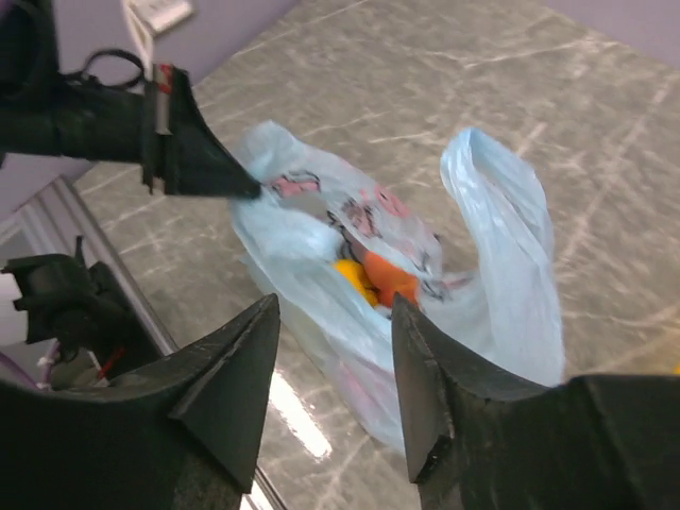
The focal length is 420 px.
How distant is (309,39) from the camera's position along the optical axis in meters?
0.675

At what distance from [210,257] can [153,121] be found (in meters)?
0.270

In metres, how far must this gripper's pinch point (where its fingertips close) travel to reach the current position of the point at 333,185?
0.223

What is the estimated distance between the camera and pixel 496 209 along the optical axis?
225mm

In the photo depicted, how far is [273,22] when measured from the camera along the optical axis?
0.708 m

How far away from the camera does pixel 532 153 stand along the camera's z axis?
0.523m

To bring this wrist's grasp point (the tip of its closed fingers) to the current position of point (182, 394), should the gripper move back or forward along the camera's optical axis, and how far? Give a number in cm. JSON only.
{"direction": "back", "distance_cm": 8.2}

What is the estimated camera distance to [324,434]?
0.447 meters

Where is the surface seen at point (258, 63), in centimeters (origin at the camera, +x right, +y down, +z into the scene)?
(-14.6, -31.0, 67.8)

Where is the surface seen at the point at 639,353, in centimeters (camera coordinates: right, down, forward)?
(29.4, 10.2, 41.8)

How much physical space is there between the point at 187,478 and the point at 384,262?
0.282m

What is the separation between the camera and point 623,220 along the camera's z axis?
1.545 feet

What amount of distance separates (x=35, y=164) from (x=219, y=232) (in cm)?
32.4

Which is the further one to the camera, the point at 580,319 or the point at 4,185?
the point at 4,185

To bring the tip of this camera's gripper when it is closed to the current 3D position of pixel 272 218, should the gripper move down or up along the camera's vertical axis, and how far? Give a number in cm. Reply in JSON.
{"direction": "up", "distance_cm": 4.8}

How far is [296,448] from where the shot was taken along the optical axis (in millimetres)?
447

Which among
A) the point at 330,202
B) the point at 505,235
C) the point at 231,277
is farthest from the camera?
the point at 231,277

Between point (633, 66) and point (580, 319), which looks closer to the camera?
point (580, 319)

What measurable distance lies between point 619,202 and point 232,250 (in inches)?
18.83

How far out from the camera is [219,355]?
0.090 metres

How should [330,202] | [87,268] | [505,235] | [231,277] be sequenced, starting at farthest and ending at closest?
1. [87,268]
2. [231,277]
3. [330,202]
4. [505,235]

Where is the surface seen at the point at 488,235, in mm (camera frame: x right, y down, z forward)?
(75, -9, 225)

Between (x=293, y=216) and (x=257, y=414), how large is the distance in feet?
0.783

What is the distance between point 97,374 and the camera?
516 millimetres

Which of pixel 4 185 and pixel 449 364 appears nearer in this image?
pixel 449 364

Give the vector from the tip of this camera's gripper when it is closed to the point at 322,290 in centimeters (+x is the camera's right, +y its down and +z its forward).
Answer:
(-1.7, 1.3, 20.4)

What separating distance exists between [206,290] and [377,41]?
0.453m
